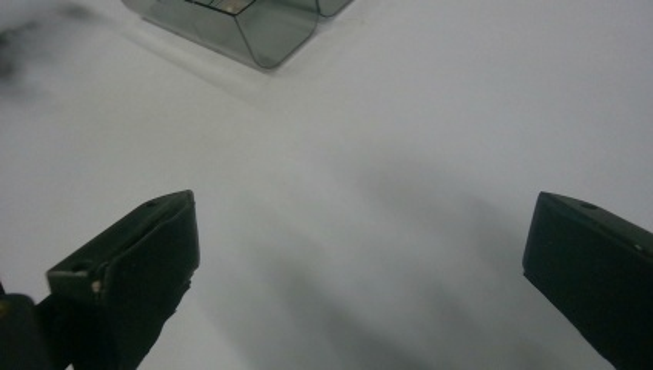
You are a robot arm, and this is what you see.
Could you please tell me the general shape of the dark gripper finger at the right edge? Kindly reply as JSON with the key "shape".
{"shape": "rectangular block"}
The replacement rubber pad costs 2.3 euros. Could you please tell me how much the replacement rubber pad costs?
The replacement rubber pad costs 2.3 euros.
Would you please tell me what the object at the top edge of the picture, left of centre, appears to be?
A see-through plastic container
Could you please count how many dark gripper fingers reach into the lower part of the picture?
Two fingers
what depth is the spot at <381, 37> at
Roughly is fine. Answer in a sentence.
The distance from the camera to the spot at <381, 37> is 22cm.
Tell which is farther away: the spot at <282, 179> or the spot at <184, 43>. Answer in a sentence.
Of the spot at <282, 179> and the spot at <184, 43>, the one with the larger depth is the spot at <184, 43>.
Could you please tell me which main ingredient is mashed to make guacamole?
Avocado
